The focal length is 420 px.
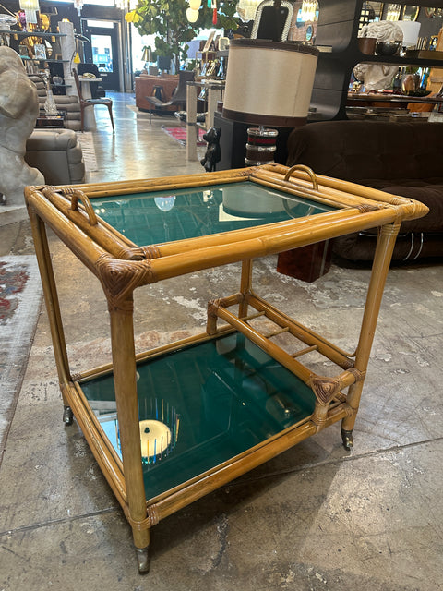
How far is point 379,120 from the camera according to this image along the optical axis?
136 inches

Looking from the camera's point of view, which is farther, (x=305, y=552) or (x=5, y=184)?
(x=5, y=184)

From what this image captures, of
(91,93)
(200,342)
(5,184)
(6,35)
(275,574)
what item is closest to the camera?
(275,574)

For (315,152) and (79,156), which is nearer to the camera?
(315,152)

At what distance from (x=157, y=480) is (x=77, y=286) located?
1.55 meters

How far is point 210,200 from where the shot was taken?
1.17m

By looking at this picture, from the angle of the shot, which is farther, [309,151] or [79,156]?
[79,156]

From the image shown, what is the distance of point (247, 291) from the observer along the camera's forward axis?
1730mm

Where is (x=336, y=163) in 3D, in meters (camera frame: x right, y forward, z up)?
(0.80, 2.91, 0.92)

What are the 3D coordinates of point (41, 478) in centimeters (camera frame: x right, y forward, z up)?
(-54, 124, -55)

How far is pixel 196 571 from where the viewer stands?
1030 mm

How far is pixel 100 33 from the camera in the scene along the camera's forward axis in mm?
15797

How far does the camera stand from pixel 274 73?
163 centimetres

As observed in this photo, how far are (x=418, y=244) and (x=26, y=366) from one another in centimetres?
243

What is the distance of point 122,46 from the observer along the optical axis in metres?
16.0

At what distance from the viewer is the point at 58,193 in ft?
3.45

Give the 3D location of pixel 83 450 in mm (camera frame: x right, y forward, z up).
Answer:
(-446, 1346, -500)

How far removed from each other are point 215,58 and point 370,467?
635 cm

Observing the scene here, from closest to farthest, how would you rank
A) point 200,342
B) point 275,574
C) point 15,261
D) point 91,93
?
point 275,574 → point 200,342 → point 15,261 → point 91,93

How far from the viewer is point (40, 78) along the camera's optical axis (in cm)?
688

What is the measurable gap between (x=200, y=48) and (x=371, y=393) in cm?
960

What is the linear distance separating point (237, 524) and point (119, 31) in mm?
18563

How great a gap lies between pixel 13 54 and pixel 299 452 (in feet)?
12.1
